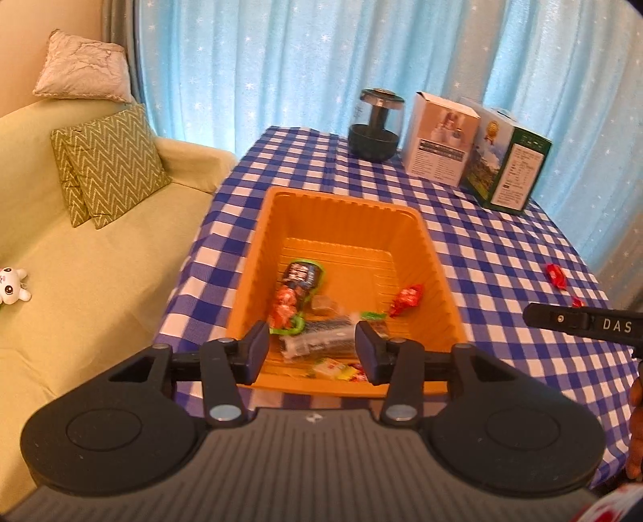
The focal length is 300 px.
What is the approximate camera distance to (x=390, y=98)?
0.610 metres

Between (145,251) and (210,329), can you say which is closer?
(210,329)

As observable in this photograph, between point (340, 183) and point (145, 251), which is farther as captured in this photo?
point (145, 251)

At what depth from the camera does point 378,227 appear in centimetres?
42.0

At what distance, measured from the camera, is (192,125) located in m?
1.159

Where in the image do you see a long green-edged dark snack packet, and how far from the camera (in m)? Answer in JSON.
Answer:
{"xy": [297, 291], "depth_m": 0.314}

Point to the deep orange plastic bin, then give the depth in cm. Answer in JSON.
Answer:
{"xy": [439, 277], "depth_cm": 31.6}

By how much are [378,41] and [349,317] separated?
84.3 centimetres

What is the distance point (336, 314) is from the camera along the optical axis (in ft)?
1.075

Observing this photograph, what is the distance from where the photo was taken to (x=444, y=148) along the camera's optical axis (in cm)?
61.1

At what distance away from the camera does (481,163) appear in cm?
60.3

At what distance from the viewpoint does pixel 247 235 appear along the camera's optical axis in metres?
0.415

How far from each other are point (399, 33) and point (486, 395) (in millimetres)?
976

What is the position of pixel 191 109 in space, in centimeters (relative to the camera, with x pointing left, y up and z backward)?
(52.6, 62.4, -110.9)

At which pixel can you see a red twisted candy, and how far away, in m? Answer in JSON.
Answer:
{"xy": [406, 299], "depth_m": 0.327}

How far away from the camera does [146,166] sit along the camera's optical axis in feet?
3.283

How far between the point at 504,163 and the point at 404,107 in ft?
0.875

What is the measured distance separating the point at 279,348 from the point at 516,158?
23.73 inches

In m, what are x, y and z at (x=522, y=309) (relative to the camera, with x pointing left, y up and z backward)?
(-0.328, -0.087, -0.381)

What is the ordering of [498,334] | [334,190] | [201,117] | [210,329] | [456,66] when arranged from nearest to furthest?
1. [210,329]
2. [498,334]
3. [334,190]
4. [456,66]
5. [201,117]
